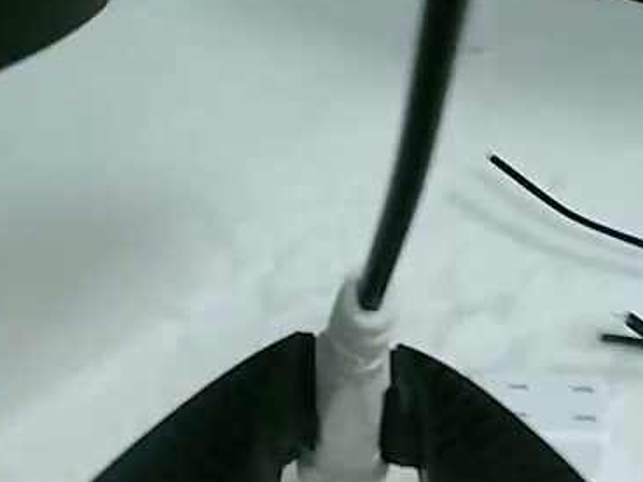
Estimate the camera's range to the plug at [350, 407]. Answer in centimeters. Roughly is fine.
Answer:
13
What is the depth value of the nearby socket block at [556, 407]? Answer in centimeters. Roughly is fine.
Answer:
27
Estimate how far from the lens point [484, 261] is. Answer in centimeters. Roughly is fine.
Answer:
35
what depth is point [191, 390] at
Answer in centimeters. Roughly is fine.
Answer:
31
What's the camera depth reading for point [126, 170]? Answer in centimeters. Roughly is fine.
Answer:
43
